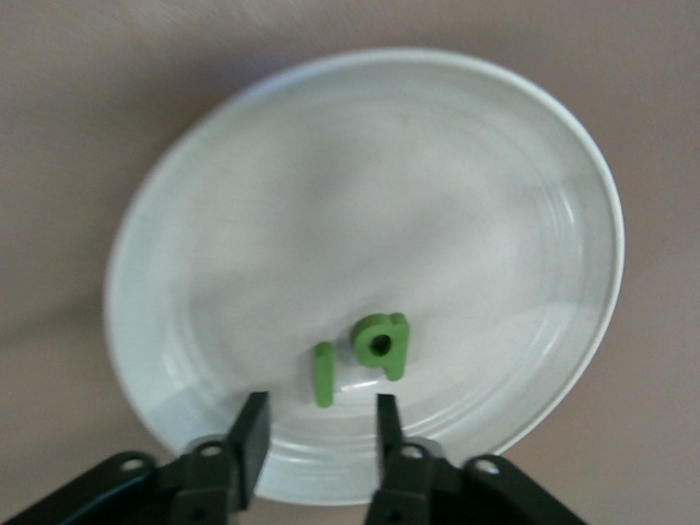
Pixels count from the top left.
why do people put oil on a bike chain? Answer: it cuts down friction and helps keep the chain from rusting.
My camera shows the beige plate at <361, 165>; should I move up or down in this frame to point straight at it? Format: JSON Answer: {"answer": "up"}
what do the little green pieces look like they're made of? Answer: plastic or foam
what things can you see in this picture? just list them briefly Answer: a white plate, two green pieces, black gripper fingers, a tan surface
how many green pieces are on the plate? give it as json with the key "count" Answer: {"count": 2}
